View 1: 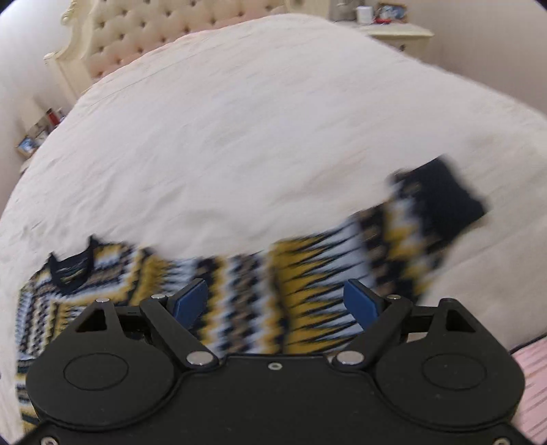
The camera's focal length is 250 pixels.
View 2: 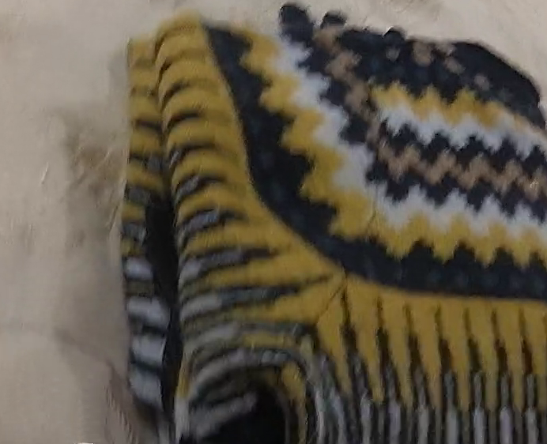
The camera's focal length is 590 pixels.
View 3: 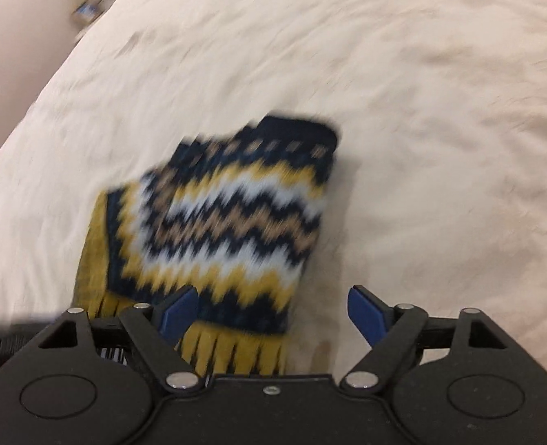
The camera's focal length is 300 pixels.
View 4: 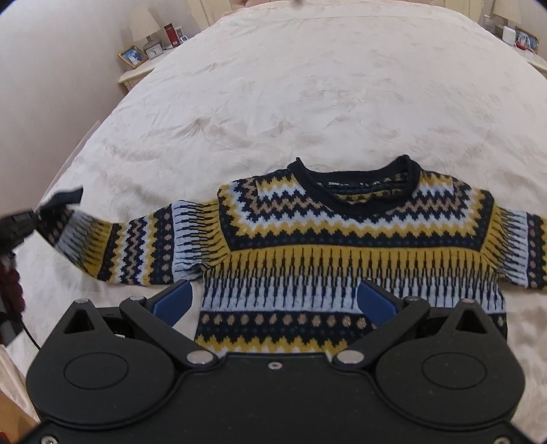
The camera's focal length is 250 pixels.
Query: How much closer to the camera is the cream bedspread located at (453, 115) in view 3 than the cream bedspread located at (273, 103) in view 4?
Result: 29.1 centimeters
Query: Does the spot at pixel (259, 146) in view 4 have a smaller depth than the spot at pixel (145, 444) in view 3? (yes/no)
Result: no
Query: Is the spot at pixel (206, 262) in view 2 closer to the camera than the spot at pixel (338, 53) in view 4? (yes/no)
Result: yes
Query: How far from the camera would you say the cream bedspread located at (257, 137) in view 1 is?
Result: 43.2 centimeters
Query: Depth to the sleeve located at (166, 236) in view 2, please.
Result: 19.6 centimeters
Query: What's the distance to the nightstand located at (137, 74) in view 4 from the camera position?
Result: 116.3 centimeters
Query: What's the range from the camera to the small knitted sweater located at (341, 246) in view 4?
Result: 30.0 centimeters
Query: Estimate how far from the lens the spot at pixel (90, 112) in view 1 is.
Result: 82.6 centimeters
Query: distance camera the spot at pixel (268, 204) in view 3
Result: 20.9 centimeters
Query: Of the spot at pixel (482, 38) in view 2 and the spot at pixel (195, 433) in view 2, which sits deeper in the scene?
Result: the spot at pixel (482, 38) in view 2
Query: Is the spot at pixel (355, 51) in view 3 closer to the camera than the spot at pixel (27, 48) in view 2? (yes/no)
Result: no
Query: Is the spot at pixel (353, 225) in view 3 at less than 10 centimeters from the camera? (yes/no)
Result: no
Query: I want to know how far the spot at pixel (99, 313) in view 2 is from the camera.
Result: 18.3 centimeters
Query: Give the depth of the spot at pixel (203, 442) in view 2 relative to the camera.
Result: 16.0 centimeters
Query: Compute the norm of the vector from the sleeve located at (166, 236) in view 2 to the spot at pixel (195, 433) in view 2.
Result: 6.7 centimeters
